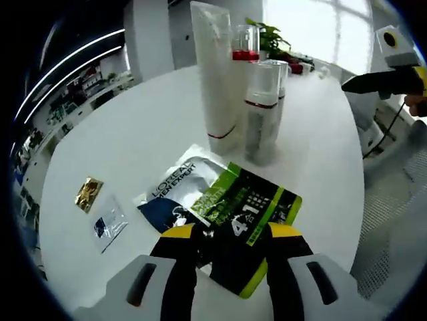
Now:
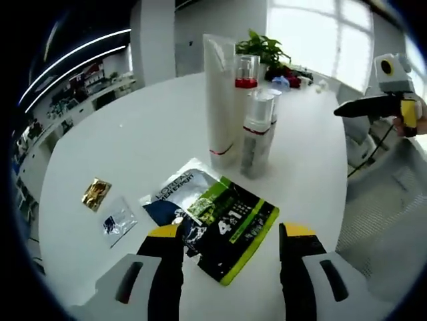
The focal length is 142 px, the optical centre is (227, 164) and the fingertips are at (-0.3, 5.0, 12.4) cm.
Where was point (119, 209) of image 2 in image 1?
[109, 210]
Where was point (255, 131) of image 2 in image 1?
[261, 104]
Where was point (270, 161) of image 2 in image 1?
[278, 145]
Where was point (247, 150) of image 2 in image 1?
[253, 130]
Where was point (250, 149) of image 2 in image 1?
[256, 127]
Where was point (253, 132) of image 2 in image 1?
[258, 106]
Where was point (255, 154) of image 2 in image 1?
[262, 134]
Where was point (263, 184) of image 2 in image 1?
[273, 171]
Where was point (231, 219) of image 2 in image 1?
[246, 216]
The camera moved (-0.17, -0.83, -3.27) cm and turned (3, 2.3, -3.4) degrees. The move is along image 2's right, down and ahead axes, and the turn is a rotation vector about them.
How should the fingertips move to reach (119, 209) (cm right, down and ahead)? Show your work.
In image 1: (109, 210)
Lens distortion: too large to triangulate
Estimated depth: about 16.0 cm
Right of the camera: about -16.4 cm
Down from the camera: about 6.9 cm
From the fingertips = (right, down, depth) - fingertips = (-16.4, 6.9, 16.0) - (-0.3, 5.0, 12.4) = (-16.1, 1.9, 3.6) cm
Between the fingers? no
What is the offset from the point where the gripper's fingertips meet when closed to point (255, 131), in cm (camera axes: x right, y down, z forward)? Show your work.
In image 1: (261, 104)
Lens distortion: too large to triangulate
Estimated depth: about 15.5 cm
Right of the camera: about 3.2 cm
Down from the camera: about -3.8 cm
From the fingertips = (right, down, depth) - fingertips = (3.2, -3.8, 15.5) - (-0.3, 5.0, 12.4) = (3.5, -8.8, 3.1) cm
Between the fingers? no
